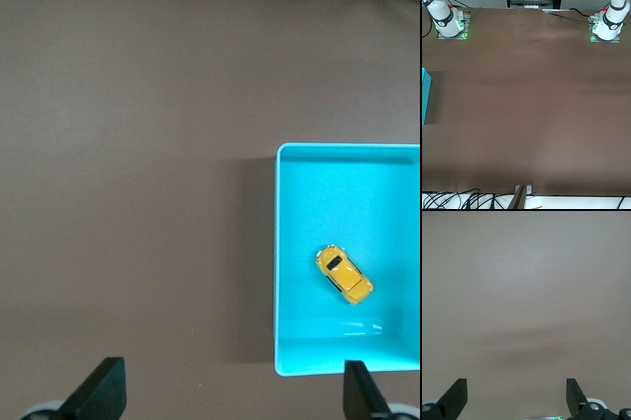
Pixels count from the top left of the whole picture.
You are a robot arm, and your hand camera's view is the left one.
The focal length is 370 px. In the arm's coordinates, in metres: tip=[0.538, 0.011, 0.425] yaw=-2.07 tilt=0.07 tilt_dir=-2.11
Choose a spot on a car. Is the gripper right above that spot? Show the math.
Car: pixel (344, 274)
Where the gripper would land: (233, 238)
Error right in the image ≈ 0.170 m
Error up in the image ≈ -0.057 m
Image right, in the arm's axes = (cos(yaw), sin(yaw)) = (cos(-2.07), sin(-2.07)) = (-0.479, -0.878)
Image up, in the arm's axes = (-sin(yaw), cos(yaw)) = (0.878, -0.479)
Move = error right × image right + error up × image up = 0.170 × (-0.479, -0.878) + (-0.057) × (0.878, -0.479) = (-0.131, -0.122) m
Goal = tip + move = (0.538, 0.011) + (-0.131, -0.122) = (0.407, -0.111) m
Distance to move = √((-0.131)² + (-0.122)²) = 0.179 m
Lined up (within 0.02 m)? 0.179 ≥ 0.02, so no
